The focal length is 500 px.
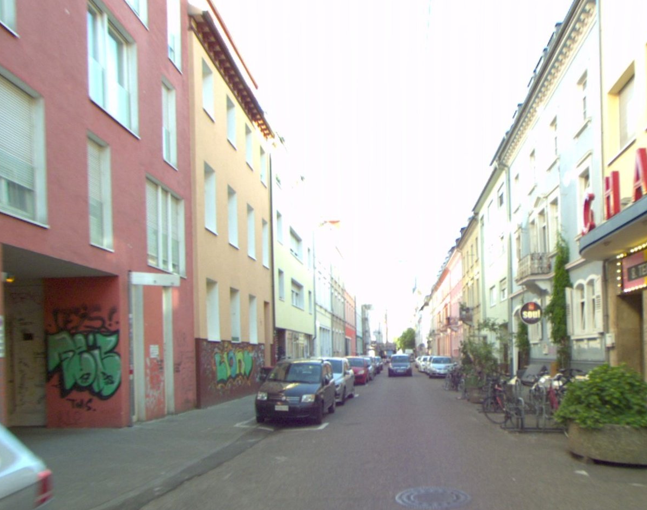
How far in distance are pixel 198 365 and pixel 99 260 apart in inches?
186

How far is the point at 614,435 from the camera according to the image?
5824mm

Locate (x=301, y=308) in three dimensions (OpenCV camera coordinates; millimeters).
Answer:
(-1086, 3197, 29693)

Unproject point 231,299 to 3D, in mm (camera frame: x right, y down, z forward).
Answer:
(-3036, 1620, 17824)

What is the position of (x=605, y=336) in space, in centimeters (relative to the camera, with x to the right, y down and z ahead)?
(830, 228, 1335)

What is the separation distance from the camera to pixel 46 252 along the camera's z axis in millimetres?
8942

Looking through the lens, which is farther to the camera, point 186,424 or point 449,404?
point 449,404

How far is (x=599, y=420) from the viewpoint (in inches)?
236

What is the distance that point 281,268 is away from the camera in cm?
2406

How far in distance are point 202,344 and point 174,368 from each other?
5.11 ft

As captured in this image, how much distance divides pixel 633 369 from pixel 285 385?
376 inches

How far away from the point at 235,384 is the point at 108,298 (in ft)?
20.8

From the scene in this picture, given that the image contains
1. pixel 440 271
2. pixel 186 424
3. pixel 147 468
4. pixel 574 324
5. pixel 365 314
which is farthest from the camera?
pixel 365 314

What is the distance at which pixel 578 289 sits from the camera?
16.2m

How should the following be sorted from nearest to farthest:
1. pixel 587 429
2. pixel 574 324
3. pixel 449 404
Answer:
pixel 587 429 < pixel 449 404 < pixel 574 324

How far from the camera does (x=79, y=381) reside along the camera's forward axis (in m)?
10.5

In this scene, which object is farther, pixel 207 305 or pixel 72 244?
pixel 207 305

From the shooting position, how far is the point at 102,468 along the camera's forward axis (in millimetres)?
7524

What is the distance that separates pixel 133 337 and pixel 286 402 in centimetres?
360

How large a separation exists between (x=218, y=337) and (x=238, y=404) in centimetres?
230

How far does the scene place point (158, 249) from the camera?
1290 centimetres

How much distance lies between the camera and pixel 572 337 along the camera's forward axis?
16180 mm

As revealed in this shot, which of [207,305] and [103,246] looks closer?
[103,246]
